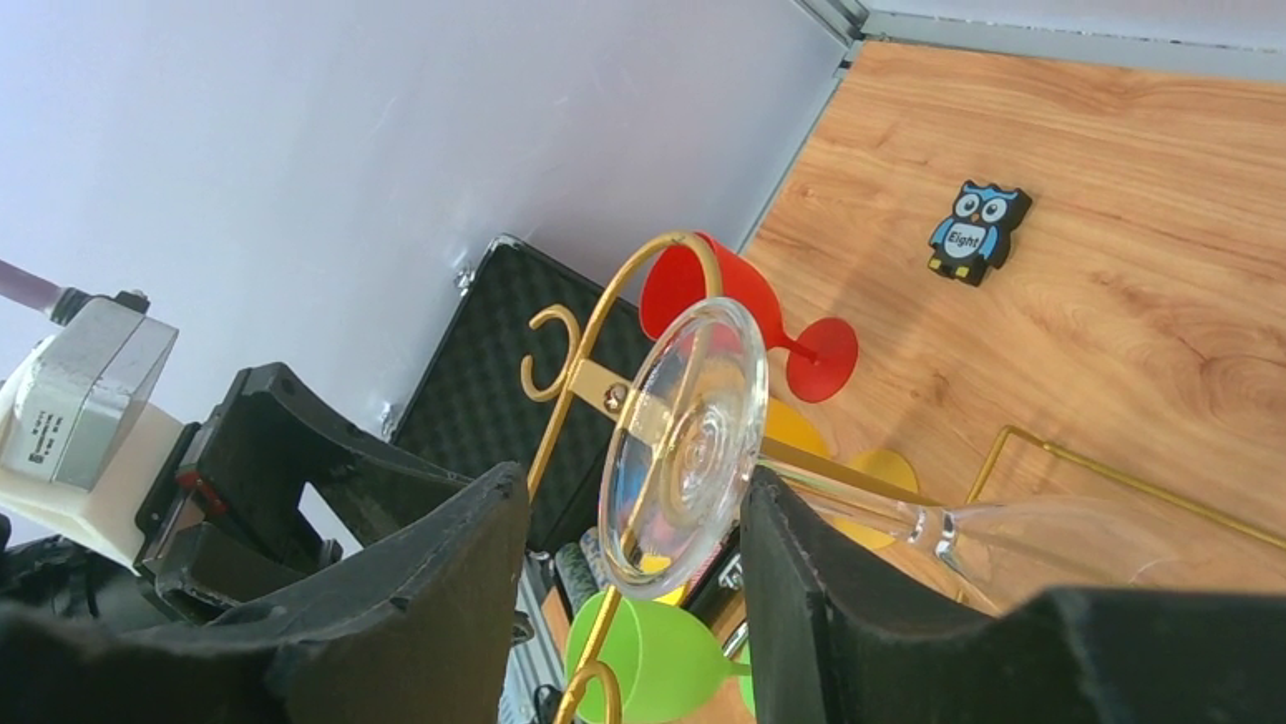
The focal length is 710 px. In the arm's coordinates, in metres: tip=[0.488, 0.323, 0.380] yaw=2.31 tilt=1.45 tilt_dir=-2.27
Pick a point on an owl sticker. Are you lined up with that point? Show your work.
Owl sticker: pixel (969, 241)
Spot straight below the gripper: (684, 499)
Gap right in the image ≈ -0.034 m (measured parallel to the ground, though from here the point appears right of the landing spot)
Gap up in the image ≈ 0.284 m
Image right, in the arm's axes = (cos(yaw), sin(yaw)) = (cos(2.31), sin(2.31)) = (-0.674, 0.739)
Image up, in the arm's axes = (-sin(yaw), cos(yaw)) = (-0.739, -0.674)
Move = gap right × image right + gap up × image up = -0.034 × (-0.674, 0.739) + 0.284 × (-0.739, -0.674) = (-0.187, -0.217) m
Target = tip + move = (0.488, 0.323) + (-0.187, -0.217) = (0.301, 0.106) m
Distance to move = √((-0.187)² + (-0.217)²) = 0.286 m
Lined up (within 0.02 m)? 0.286 ≥ 0.02, so no
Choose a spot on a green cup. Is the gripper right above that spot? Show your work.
Green cup: pixel (662, 655)
Spot straight below the gripper: (684, 499)
Gap right in the image ≈ -0.237 m
Gap up in the image ≈ 0.019 m (measured parallel to the ground, though from here the point appears below the landing spot)
Image right, in the arm's axes = (cos(yaw), sin(yaw)) = (cos(2.31), sin(2.31)) = (-0.674, 0.739)
Image up, in the arm's axes = (-sin(yaw), cos(yaw)) = (-0.739, -0.674)
Move = gap right × image right + gap up × image up = -0.237 × (-0.674, 0.739) + 0.019 × (-0.739, -0.674) = (0.146, -0.188) m
Target = tip + move = (0.488, 0.323) + (0.146, -0.188) = (0.634, 0.135) m
Distance to move = √(0.146² + (-0.188)²) = 0.238 m
Lined up (within 0.02 m)? 0.238 ≥ 0.02, so no
